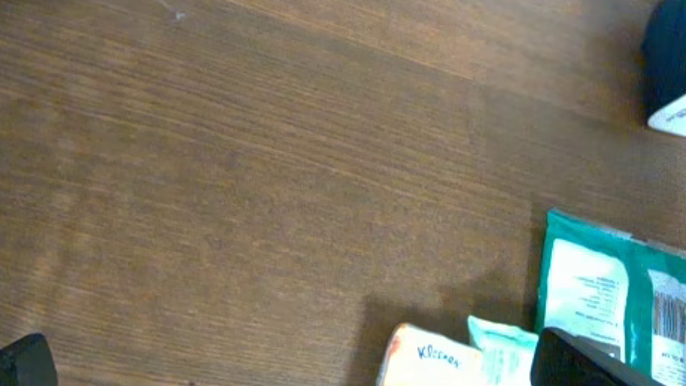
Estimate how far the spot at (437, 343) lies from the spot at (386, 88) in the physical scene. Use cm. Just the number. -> 17.8
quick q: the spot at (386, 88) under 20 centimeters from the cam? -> Nope
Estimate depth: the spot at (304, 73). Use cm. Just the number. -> 33.7
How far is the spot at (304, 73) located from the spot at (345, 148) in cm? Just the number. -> 6.0
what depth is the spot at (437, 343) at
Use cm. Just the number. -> 29.9
